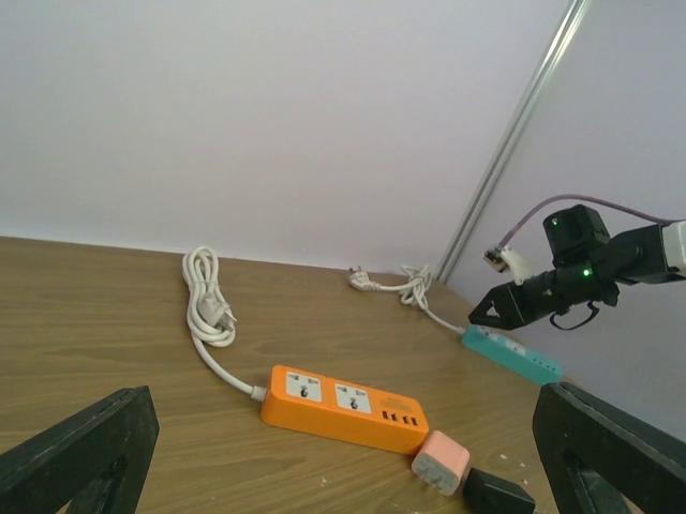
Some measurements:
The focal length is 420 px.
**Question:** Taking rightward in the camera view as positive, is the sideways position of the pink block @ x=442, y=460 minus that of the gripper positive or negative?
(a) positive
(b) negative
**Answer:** a

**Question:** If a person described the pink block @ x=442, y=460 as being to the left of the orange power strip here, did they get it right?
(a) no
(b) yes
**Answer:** a

